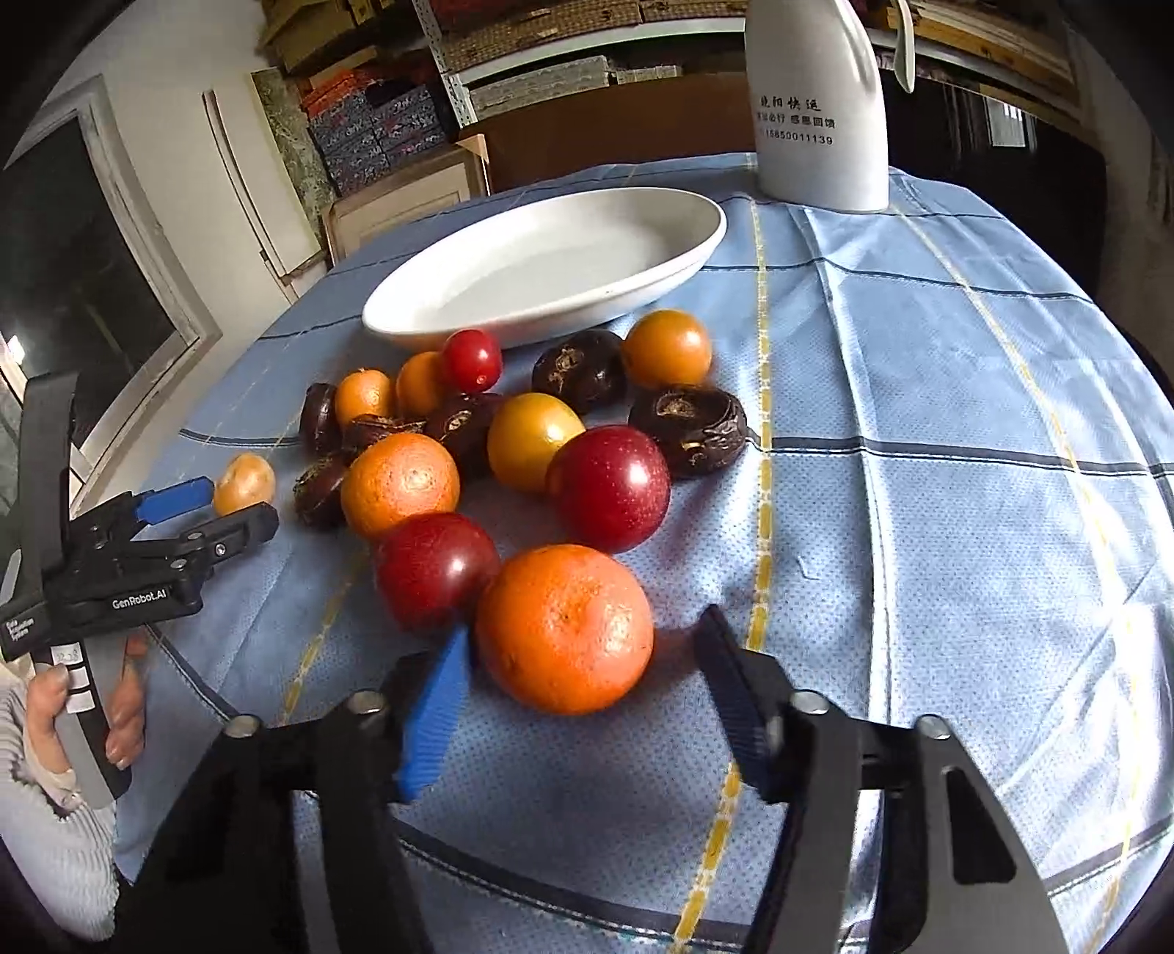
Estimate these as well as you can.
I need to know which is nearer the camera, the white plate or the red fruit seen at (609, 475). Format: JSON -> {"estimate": "red fruit"}
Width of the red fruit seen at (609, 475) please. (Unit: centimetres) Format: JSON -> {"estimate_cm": 3.5}
